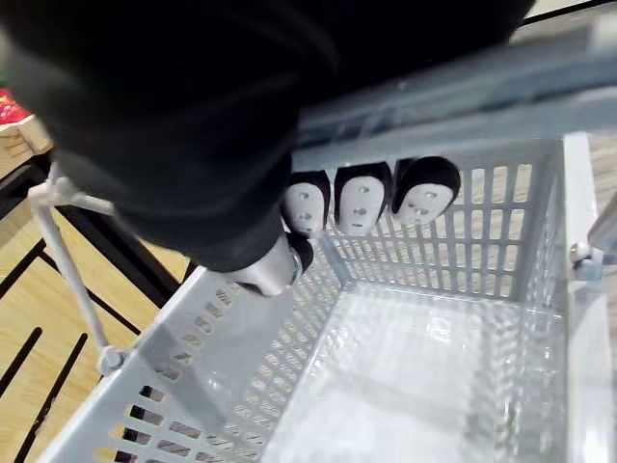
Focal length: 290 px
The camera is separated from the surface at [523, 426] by 21.4 centimetres.
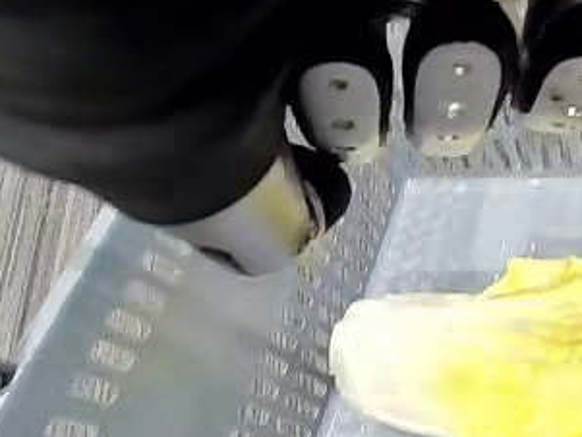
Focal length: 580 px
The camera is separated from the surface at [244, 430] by 29.8 centimetres.
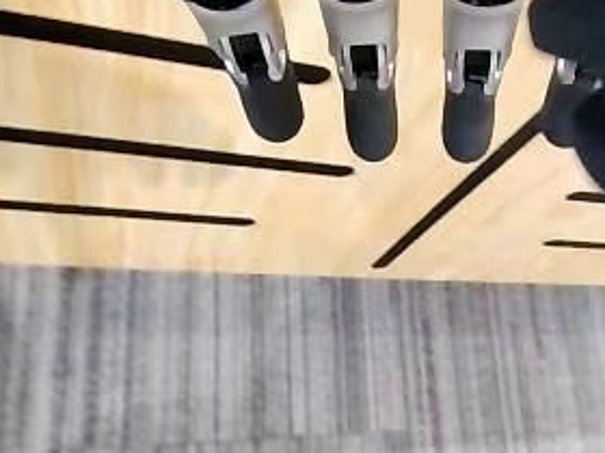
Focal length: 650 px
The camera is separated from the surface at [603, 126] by 6.8 centimetres.
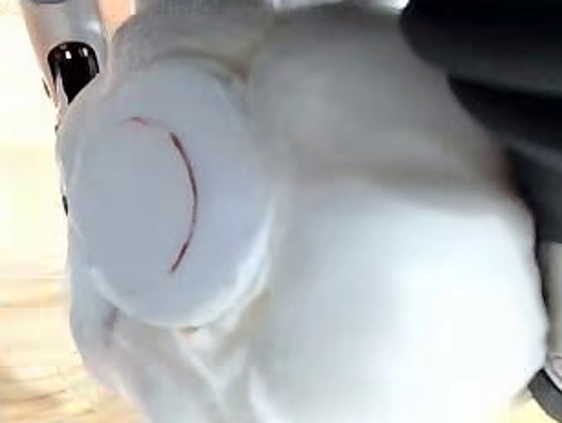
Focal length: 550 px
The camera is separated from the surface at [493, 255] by 7.1 centimetres.
